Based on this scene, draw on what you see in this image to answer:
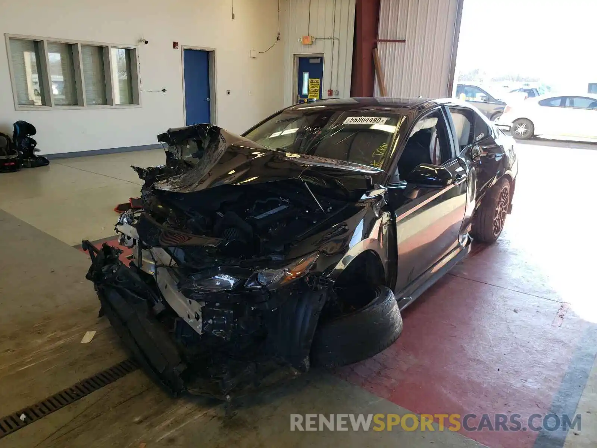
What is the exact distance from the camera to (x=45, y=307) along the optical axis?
10.5 ft

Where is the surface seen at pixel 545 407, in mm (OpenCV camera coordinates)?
(1289, 958, 2324)

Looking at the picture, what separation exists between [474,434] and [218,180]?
1.77m

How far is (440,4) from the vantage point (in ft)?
34.4

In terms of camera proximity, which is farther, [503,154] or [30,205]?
[30,205]

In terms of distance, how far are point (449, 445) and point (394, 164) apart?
1569 mm

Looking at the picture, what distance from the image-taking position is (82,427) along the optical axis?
83.1 inches

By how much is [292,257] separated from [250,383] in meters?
0.64

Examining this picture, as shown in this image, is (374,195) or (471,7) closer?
(374,195)

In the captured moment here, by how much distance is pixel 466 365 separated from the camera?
2.67 metres

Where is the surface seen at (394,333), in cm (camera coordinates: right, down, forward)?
(51, 58, 237)

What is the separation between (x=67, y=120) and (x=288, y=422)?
912 centimetres

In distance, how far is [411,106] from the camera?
3178 millimetres

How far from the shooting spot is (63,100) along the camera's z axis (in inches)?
370

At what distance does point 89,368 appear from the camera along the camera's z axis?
101 inches

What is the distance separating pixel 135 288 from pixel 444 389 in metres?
1.86

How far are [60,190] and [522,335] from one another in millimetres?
6462

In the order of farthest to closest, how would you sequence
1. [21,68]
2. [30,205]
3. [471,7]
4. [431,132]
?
[471,7] → [21,68] → [30,205] → [431,132]

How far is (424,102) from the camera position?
130 inches

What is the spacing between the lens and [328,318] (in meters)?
2.35

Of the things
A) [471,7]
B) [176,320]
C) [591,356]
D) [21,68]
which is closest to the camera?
[176,320]

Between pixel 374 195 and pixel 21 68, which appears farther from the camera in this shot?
pixel 21 68

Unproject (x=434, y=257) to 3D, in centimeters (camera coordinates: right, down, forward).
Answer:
(99, 24, 323)
